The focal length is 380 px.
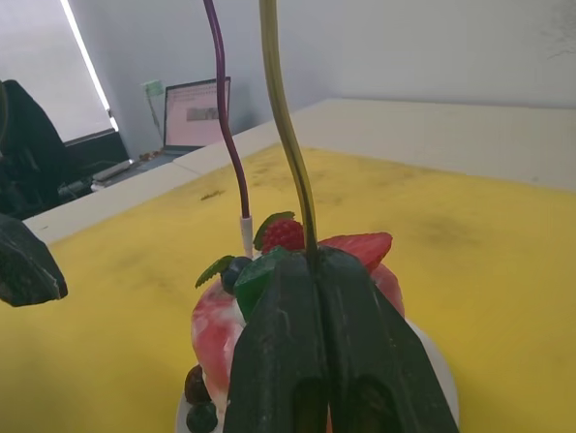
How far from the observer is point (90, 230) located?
1.396 feet

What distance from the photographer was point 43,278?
113 mm

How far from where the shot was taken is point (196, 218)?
0.39m

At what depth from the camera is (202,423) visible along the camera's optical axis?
6.20 inches

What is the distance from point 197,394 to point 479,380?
127mm

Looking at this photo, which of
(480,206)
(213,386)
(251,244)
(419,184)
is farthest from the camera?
(419,184)

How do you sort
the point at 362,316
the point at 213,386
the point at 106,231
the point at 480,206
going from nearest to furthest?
the point at 362,316 < the point at 213,386 < the point at 480,206 < the point at 106,231

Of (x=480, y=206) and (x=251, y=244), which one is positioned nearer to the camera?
(x=251, y=244)

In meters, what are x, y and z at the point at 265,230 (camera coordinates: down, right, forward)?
(0.005, -0.009, 0.148)

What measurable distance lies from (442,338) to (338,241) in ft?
0.32

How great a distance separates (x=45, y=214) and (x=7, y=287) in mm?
501

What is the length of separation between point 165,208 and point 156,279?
0.497 ft

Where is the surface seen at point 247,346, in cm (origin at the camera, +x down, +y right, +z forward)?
(2.3, -0.7, 6.5)

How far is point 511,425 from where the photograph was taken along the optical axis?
0.15 m

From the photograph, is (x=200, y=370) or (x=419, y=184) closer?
(x=200, y=370)

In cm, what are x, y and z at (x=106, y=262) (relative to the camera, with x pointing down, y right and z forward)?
(4.3, -16.7, 34.2)

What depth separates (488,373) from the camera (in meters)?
0.17

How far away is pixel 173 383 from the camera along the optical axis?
7.88 inches

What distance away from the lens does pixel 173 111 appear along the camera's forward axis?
4.115 ft

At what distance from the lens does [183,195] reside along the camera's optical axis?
45.7cm

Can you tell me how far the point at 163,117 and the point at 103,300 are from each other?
115.3cm

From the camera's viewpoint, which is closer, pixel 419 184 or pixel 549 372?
pixel 549 372

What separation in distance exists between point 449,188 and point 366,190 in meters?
0.07
